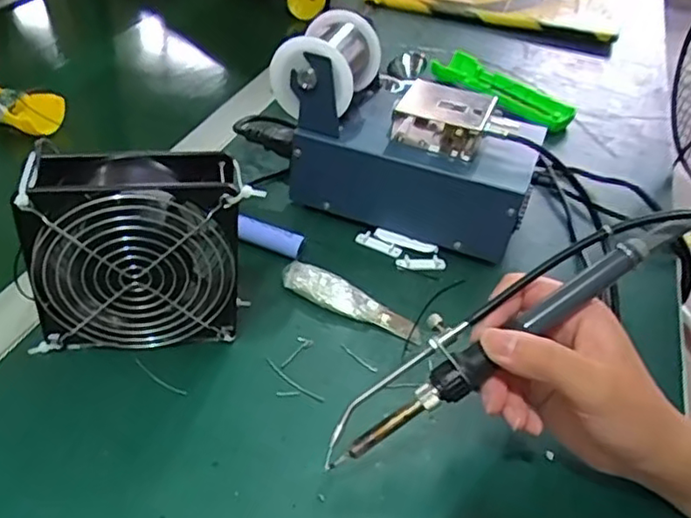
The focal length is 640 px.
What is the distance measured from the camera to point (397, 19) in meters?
0.892

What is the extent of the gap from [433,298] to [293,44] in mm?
211

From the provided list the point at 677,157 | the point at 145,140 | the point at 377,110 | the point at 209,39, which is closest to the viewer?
the point at 377,110

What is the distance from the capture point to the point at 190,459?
13.63 inches

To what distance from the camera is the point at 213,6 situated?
3.325 feet

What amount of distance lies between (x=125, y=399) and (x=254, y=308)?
113 mm

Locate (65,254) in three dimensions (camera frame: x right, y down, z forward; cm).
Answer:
(-15.7, -0.3, 34.8)

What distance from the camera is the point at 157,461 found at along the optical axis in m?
0.342

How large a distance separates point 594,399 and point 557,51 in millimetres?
654

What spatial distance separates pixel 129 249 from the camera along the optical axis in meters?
0.355

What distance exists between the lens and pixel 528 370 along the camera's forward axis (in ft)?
1.034

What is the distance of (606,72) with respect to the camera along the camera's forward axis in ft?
2.700

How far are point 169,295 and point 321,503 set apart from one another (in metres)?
0.148

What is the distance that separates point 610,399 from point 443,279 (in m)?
0.193

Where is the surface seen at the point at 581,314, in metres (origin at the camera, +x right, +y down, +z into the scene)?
(0.117, 0.028, 0.337)

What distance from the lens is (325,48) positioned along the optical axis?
463 mm

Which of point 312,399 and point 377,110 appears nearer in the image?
point 312,399

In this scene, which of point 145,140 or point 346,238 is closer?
point 346,238

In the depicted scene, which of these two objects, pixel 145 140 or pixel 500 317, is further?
pixel 145 140

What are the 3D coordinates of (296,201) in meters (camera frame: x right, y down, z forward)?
(-0.041, -0.048, 0.539)

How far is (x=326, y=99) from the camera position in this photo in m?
0.480

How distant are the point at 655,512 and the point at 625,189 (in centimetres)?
30.5

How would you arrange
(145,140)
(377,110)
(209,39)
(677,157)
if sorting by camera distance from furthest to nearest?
1. (145,140)
2. (209,39)
3. (677,157)
4. (377,110)
